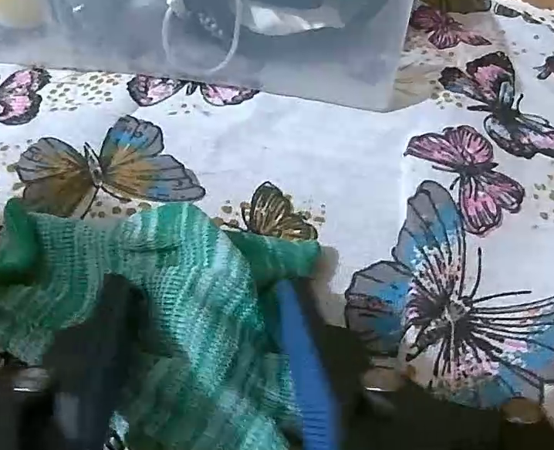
- Give a pixel on the green knit, and its distance along the optical axis in cm. Write "unknown" for anything that's not in the picture.
= <169, 280>, 11.5 centimetres
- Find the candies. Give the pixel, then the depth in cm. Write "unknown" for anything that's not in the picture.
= unknown
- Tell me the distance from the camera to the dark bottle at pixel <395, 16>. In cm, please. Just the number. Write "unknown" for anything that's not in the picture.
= unknown
- Where in the image can you see the bin? Write "unknown" for anything that's not in the picture.
= <369, 65>
